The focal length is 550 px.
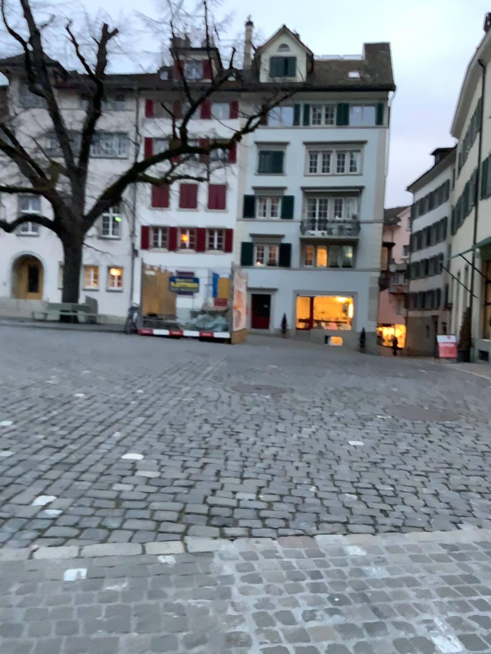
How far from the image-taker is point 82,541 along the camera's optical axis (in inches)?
110

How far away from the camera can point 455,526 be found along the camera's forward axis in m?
3.24

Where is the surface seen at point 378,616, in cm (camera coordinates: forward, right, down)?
(223, 55, 121)

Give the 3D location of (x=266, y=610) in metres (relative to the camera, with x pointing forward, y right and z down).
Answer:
(2.22, 0.09, 1.18)

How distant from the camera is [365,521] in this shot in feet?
10.7

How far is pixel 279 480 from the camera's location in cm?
394

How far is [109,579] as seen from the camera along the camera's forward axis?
2.40m

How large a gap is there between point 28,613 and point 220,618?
0.74 meters

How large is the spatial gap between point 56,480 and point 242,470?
1.33m

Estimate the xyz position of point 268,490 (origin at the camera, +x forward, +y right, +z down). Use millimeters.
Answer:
(3711, 163, 1159)

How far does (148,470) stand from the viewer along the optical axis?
3.99 meters

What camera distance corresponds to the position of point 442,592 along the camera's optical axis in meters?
2.44

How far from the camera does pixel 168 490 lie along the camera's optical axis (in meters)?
3.61

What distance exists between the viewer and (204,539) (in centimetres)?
289
